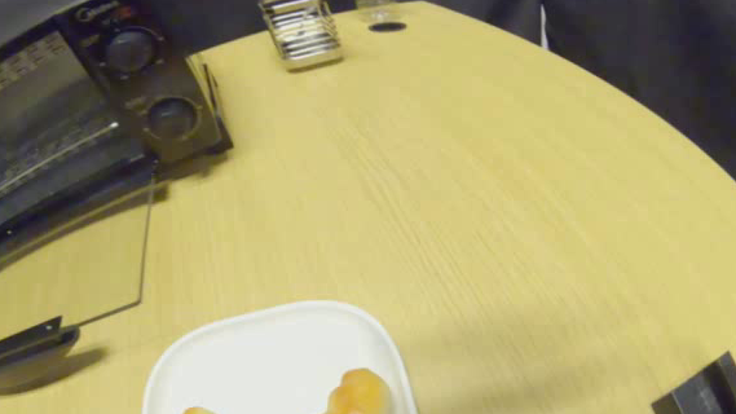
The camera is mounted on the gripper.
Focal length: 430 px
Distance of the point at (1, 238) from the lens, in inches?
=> around 10.6 inches
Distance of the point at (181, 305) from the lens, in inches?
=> around 9.0 inches
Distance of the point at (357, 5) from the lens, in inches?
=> around 24.9 inches
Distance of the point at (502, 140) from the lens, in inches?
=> around 12.7 inches
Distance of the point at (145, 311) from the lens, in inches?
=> around 9.0 inches
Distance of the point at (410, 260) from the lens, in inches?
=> around 9.4 inches
